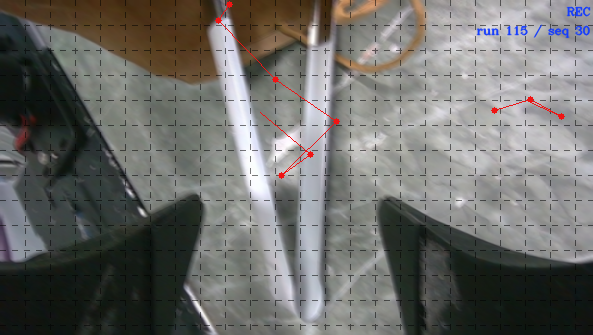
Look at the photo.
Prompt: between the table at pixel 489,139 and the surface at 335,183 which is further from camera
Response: The surface at 335,183.

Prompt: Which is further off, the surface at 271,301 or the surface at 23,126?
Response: The surface at 23,126.

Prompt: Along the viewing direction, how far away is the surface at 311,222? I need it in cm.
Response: 16.5 centimeters.

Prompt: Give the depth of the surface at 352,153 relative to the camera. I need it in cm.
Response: 16.1 centimeters.

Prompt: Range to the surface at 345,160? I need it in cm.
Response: 16.3 centimeters.

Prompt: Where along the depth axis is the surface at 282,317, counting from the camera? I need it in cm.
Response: 17.6 centimeters.

